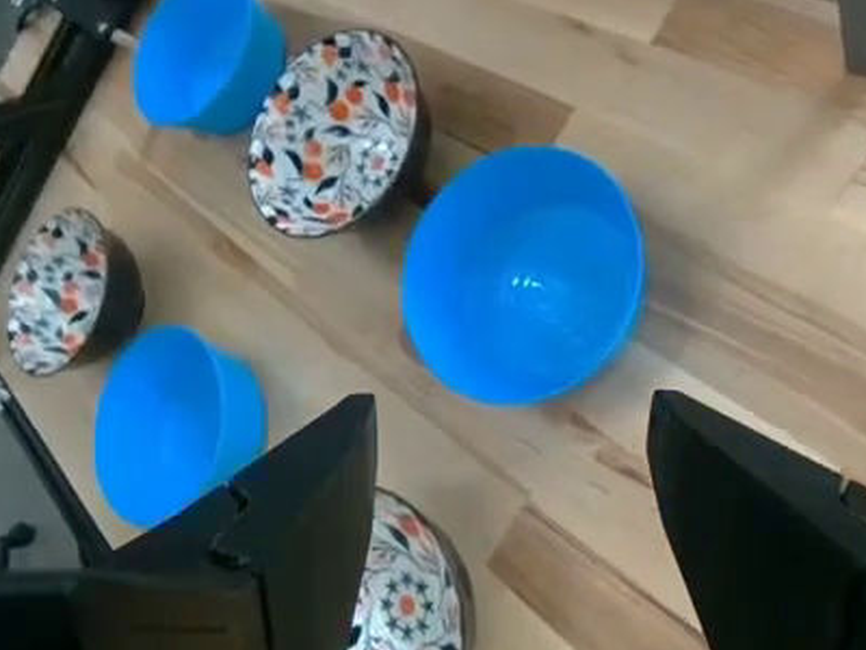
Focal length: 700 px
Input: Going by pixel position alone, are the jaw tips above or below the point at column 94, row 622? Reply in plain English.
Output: The jaw tips appear above the point at column 94, row 622 in the photo.
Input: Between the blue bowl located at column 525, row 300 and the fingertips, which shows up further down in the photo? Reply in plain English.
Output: The fingertips are further down in the photo.
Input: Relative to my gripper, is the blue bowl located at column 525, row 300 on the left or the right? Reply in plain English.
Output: The lateral correction needed for the blue bowl located at column 525, row 300 is to the right.
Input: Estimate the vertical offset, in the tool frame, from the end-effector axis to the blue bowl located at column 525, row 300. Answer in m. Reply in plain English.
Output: The TCP, moving up or down in the gripper frame to center on the blue bowl located at column 525, row 300, needs to go 0.069 metres down.
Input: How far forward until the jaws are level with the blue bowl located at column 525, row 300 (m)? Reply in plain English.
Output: The approach depth from the fingertips to the blue bowl located at column 525, row 300 is about 0.241 metres.
